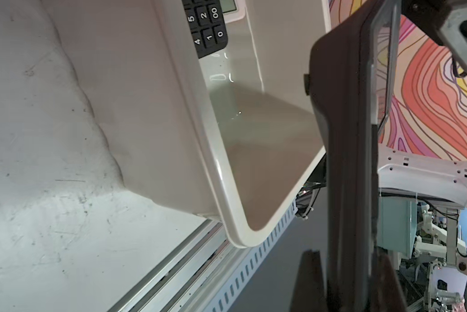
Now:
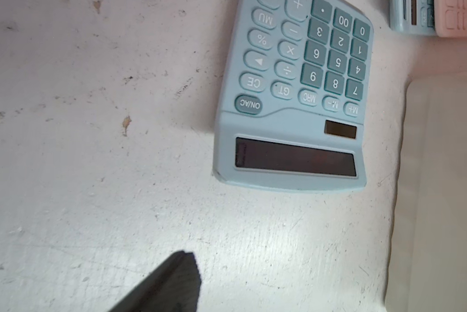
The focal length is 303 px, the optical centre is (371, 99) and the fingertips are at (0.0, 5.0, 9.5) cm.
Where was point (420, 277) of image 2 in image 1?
[136, 145]
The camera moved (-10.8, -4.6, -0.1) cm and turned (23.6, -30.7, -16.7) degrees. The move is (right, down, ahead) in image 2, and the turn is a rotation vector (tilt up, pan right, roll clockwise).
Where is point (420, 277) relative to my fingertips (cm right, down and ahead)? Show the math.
In image 1: (136, 145)
Lens distortion: small
Corrected for the turn = (136, 145) rotated by (-23.6, 30.7, 16.7) degrees = (302, 219)
Parallax in x = 302 − 420 = -118 px
Pixels from centre = 302 − 371 = -69 px
Depth = (focal length × move right − pixels from centre × move ahead) / parallax = (303 × (-10.8) − (-69) × (-0.1)) / (-118) = (-3272.4 − 6.9) / (-118) = -3279.3 / (-118) = 27.8 cm
Right of the camera ≈ 4.5 cm
Down from the camera ≈ 15.2 cm
Offset = (right, down, depth) − fingertips = (4.5, 15.2, 27.8) − (0.0, 5.0, 9.5) = (4.5, 10.2, 18.3) cm
Between the fingers? no
